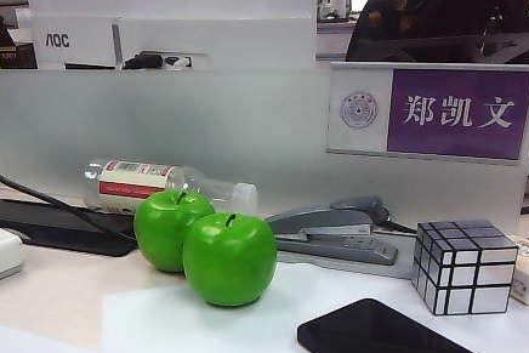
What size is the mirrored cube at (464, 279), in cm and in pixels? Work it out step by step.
True span: about 7.8 cm
Edge pixels: (464, 221), (464, 314)
Span in the image = 314 - 221 = 93 px
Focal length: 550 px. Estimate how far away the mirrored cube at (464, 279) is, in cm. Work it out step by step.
Distance from the camera = focal length * true span / span in the image = 550 * 7.8 / 93 = 46.1 cm
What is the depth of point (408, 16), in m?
2.404
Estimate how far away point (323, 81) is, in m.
0.558
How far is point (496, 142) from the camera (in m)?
0.518
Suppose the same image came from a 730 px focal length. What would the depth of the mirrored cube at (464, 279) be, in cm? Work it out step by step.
Distance from the camera = focal length * true span / span in the image = 730 * 7.8 / 93 = 61.2 cm
